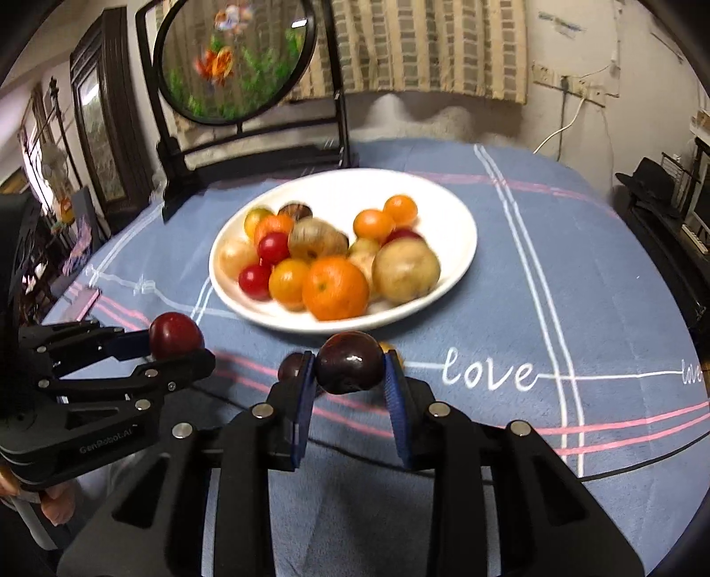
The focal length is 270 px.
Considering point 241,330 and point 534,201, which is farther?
point 534,201

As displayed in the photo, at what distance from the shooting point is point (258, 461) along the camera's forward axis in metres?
0.057

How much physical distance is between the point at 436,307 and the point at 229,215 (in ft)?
1.023

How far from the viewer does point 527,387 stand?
0.142 metres

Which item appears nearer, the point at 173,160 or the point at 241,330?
the point at 241,330

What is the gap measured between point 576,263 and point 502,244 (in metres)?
0.085

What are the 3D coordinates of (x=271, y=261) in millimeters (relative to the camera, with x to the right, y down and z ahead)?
(-65, -23, 214)

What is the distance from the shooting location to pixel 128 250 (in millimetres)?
345

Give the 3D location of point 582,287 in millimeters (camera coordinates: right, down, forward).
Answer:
(211, -2, 182)

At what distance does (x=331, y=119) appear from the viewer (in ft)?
1.111

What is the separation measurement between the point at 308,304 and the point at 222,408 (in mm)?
97

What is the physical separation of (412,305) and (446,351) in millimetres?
43

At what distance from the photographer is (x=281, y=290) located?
0.195 meters

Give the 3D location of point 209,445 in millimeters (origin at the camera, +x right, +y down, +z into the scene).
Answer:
(-43, 47, 64)

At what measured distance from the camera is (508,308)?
18.8cm

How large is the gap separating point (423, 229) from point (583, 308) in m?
0.177

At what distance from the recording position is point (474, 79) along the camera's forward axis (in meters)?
0.560

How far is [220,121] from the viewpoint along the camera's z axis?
1.153ft

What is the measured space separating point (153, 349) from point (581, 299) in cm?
32.3

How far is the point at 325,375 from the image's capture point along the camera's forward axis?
11.4cm

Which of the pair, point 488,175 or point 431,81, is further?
point 431,81

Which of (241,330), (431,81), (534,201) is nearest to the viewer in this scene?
(241,330)

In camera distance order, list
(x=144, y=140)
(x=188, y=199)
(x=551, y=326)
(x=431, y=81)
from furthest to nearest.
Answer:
(x=144, y=140) → (x=431, y=81) → (x=188, y=199) → (x=551, y=326)
